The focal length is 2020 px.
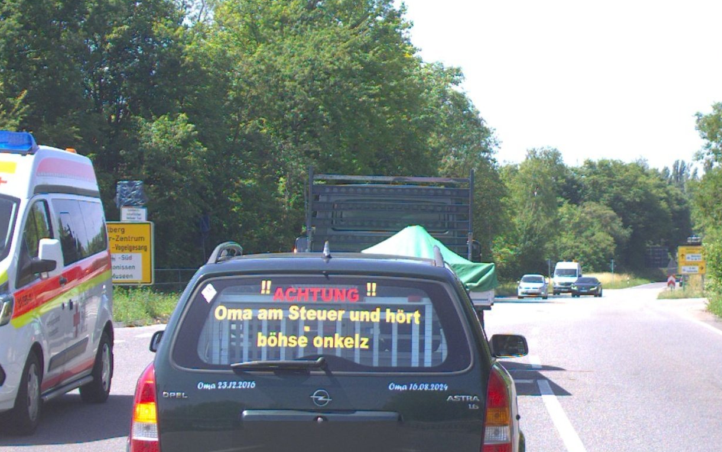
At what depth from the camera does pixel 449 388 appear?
7.82 m

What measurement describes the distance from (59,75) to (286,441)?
60475 mm

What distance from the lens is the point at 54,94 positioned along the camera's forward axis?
69608 millimetres

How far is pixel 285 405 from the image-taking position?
7.83 meters

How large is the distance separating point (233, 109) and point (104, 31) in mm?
12497

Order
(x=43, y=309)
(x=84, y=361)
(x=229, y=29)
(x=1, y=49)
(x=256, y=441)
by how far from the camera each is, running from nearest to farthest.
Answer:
(x=256, y=441)
(x=43, y=309)
(x=84, y=361)
(x=1, y=49)
(x=229, y=29)

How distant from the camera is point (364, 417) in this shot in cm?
786

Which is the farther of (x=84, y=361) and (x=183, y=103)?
(x=183, y=103)

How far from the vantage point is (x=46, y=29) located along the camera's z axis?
2588 inches

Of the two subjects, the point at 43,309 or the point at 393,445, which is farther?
the point at 43,309

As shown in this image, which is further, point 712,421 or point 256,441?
point 712,421

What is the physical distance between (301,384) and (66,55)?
61.1 metres

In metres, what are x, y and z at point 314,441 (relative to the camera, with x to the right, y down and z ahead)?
(-0.18, 0.83, 7.83)

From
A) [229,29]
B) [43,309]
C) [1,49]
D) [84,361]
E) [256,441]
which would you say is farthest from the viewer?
[229,29]

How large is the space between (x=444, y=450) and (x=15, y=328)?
8.25m

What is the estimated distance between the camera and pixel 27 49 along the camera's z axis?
6883 centimetres

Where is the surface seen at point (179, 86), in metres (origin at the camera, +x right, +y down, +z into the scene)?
(-6.85, -5.23, 76.78)

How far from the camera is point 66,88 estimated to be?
68583 millimetres

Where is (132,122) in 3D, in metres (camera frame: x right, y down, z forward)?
(-8.70, -3.92, 77.42)

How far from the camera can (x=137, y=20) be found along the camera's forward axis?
7158 centimetres

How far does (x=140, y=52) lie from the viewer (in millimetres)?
79040

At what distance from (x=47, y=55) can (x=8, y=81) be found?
159 cm

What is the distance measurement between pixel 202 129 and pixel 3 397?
59.4 metres
